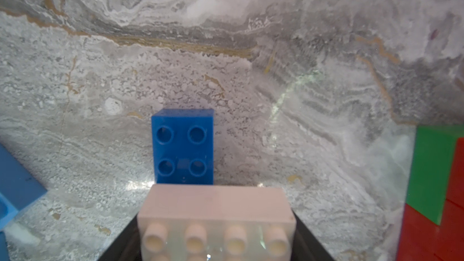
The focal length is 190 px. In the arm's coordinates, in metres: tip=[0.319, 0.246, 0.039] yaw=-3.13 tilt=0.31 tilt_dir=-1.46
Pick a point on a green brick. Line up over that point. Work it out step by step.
Green brick: pixel (434, 138)
Going straight down, the gripper lands at: (214, 218)
Offset right in the picture ≈ 0.120 m
Offset up in the picture ≈ 0.036 m
Picture right, in the arm's axes = (cos(yaw), sin(yaw)) = (cos(-3.13), sin(-3.13)) = (-1.000, -0.012)
Picture up, in the arm's axes = (-sin(yaw), cos(yaw)) = (0.012, -1.000)
Move = offset right · picture right + offset up · picture up = 0.120 · (-1.000, -0.012) + 0.036 · (0.012, -1.000) = (-0.120, -0.037) m
New position = tip + move = (0.319, 0.246) + (-0.120, -0.037) = (0.199, 0.209) m
Length of the move = √((-0.120)² + (-0.037)²) = 0.126 m
Already lined up (within 0.02 m)? 0.126 ≥ 0.02, so no
